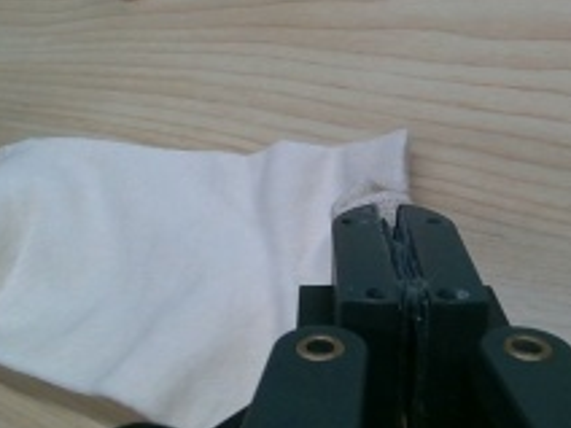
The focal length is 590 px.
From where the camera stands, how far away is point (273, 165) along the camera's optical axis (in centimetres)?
16.7

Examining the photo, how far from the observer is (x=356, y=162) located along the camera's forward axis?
0.15m

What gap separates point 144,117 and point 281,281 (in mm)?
103

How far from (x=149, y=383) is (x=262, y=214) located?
0.05 m

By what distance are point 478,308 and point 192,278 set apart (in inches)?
3.54

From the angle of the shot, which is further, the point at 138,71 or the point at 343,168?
the point at 138,71

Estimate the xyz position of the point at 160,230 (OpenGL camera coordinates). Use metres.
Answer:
(-0.035, -0.005, -0.169)

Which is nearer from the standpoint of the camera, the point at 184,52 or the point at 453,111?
the point at 453,111

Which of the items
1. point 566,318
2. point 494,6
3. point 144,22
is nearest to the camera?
point 566,318

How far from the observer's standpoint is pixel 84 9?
10.72 inches

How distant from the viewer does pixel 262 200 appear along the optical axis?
16.1 cm

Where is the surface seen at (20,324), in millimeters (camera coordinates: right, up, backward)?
(-74, -31, -171)

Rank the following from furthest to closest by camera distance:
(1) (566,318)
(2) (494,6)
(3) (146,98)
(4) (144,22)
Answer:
(4) (144,22) > (3) (146,98) > (2) (494,6) > (1) (566,318)

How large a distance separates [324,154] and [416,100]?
3.2 centimetres

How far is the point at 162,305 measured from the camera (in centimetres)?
14.7

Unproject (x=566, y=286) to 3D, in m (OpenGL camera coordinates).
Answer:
(0.060, -0.016, -0.120)

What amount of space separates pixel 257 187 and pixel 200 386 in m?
0.06

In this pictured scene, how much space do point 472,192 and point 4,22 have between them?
251 millimetres

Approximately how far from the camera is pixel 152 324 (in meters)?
0.14

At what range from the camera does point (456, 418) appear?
0.07 meters

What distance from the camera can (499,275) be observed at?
12.7 centimetres

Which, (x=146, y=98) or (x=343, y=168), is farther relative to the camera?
(x=146, y=98)

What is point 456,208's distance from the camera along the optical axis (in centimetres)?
14.1
